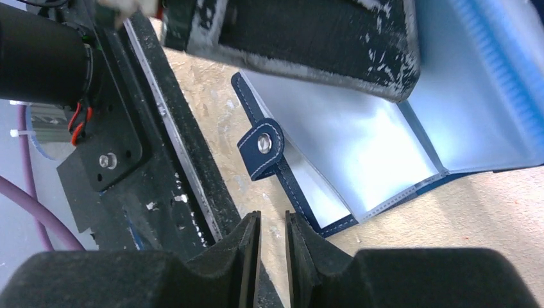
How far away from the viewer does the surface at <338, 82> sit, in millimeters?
Approximately 84 millimeters.
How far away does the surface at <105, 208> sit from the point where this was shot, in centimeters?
Approximately 23.3 centimeters.
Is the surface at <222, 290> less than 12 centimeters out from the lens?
Yep.
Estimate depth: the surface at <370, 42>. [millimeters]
Approximately 84 millimeters.
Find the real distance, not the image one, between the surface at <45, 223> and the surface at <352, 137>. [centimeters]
Approximately 18.5 centimeters.
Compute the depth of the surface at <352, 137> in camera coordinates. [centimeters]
Approximately 14.4 centimeters.
